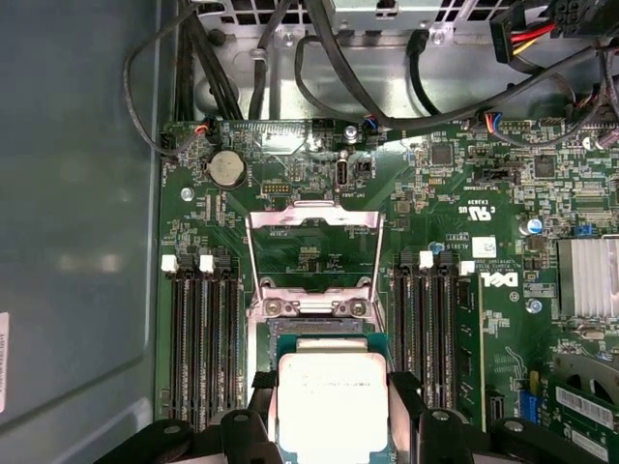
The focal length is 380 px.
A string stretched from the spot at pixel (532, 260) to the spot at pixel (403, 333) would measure 83 millimetres.
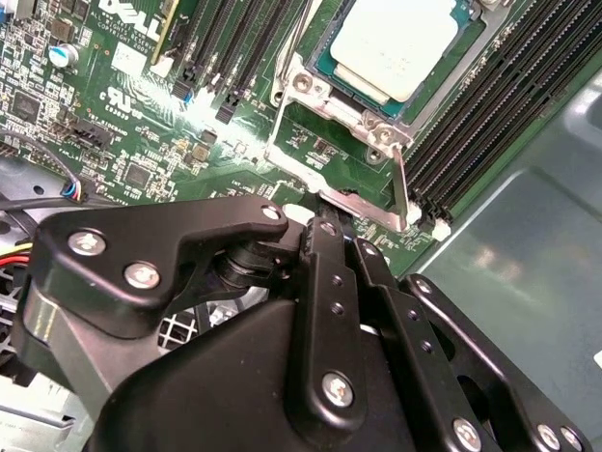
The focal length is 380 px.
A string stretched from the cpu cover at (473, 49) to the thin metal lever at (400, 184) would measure 67 millimetres.
